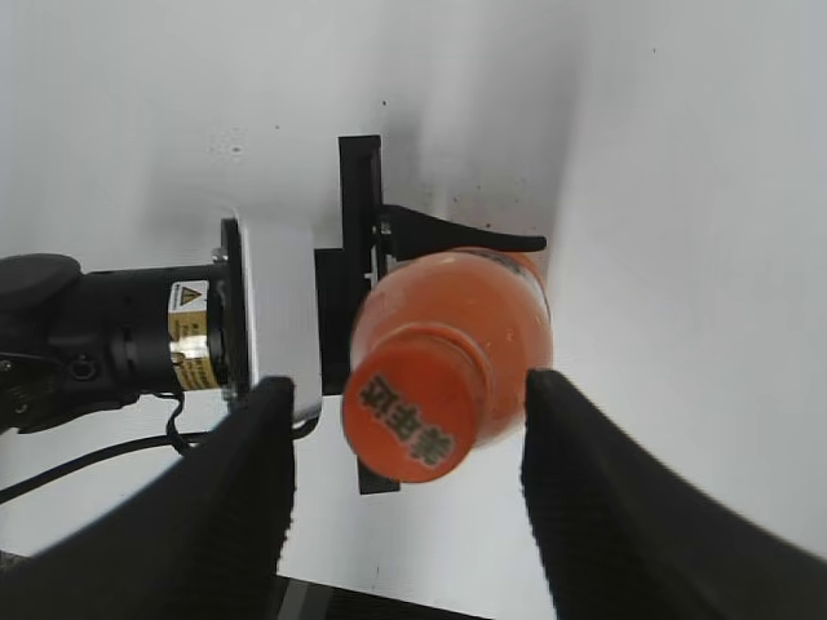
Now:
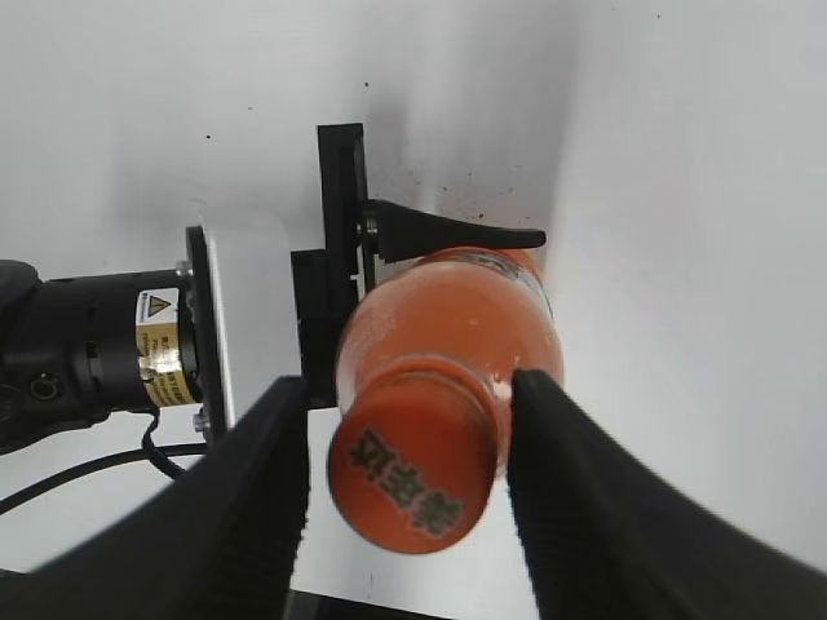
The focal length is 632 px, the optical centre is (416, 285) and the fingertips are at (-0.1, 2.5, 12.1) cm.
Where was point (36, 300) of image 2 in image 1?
[78, 289]
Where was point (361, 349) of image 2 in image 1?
[372, 322]
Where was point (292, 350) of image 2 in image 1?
[312, 337]
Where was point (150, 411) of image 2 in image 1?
[175, 396]
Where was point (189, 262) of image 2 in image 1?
[224, 250]
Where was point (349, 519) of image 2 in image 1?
[357, 451]
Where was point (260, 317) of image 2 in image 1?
[285, 298]
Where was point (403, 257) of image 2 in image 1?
[413, 256]
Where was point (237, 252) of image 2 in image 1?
[268, 242]
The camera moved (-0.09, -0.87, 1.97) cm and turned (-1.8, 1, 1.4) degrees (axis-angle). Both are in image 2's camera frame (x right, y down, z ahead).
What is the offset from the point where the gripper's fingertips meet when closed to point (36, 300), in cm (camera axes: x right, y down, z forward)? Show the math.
In image 1: (78, 289)
Lens distortion: small
With the camera's turn undone = (78, 289) rotated by (1.8, -1, -1.4) degrees = (64, 278)
Disparity in x = 64 - 36 = 28 px
Pixels from centre = 64 - 416 = -352 px
Depth = (focal length × move right - pixels from centre × move ahead) / disparity = (632 × (-0.09) - (-352) × 1.97) / 28 = (-56.88 - (-693.44)) / 28 = 636.56 / 28 = 22.7 cm
Right of the camera ≈ -13.5 cm
Down from the camera ≈ 0.5 cm
Offset = (right, down, depth) - fingertips = (-13.5, 0.5, 22.7) - (-0.1, 2.5, 12.1) = (-13.4, -2.0, 10.6) cm
Would the fingertips close on that exact spot? no
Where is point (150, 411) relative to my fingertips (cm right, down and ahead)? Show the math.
In image 1: (175, 396)
Lens distortion: small
With the camera's turn undone = (175, 396) rotated by (1.8, -1, -1.4) degrees = (166, 382)
Disparity in y = 382 - 411 = -29 px
Pixels from centre = 382 - 285 = 97 px
Depth = (focal length × move down - pixels from centre × move ahead) / disparity = (632 × (-0.87) - 97 × 1.97) / (-29) = (-549.84 - 191.09) / (-29) = -740.93 / (-29) = 25.5 cm
Right of the camera = (x - centre x) × depth / focal length = (150 - 416) × 25.5 / 632 = -10.7 cm
Down from the camera = (y - centre y) × depth / focal length = (411 - 285) × 25.5 / 632 = 5.1 cm
Offset = (right, down, depth) - fingertips = (-10.7, 5.1, 25.5) - (-0.1, 2.5, 12.1) = (-10.6, 2.6, 13.4) cm
Would the fingertips close on that exact spot? no
